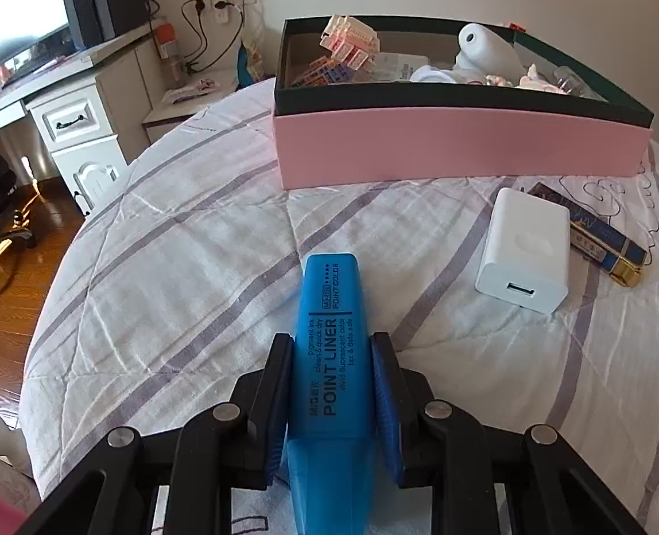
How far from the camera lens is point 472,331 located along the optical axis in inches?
5.04

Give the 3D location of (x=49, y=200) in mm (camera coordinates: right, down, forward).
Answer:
(-1561, -352, 1485)

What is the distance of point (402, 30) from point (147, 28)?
107.6cm

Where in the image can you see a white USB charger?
[525,252]

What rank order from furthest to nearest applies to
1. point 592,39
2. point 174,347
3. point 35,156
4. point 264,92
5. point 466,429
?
point 35,156 > point 592,39 > point 264,92 > point 174,347 > point 466,429

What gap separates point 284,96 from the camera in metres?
0.158

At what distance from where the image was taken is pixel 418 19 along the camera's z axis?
0.309m

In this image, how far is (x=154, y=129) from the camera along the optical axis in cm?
97.7

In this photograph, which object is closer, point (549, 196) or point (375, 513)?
point (375, 513)

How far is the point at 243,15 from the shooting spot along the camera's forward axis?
1022 mm

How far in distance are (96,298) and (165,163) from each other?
0.375 ft

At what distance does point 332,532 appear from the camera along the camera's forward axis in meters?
0.078

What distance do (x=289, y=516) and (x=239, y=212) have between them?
0.469 ft

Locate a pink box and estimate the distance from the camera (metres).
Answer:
[456, 151], 0.185 metres

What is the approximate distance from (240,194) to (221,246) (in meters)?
0.042

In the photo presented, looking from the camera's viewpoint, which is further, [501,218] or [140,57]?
[140,57]

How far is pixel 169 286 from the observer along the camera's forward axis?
0.146m

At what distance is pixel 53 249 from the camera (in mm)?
1220

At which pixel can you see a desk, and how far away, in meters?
(49,82), 0.659 meters

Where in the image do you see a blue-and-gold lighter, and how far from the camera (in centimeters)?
[603,243], 14.1 centimeters

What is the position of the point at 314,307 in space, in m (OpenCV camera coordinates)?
(-0.005, 0.014, 0.121)

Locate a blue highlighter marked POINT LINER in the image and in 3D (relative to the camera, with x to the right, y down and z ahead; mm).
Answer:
[330,363], at (0, 29, 105)
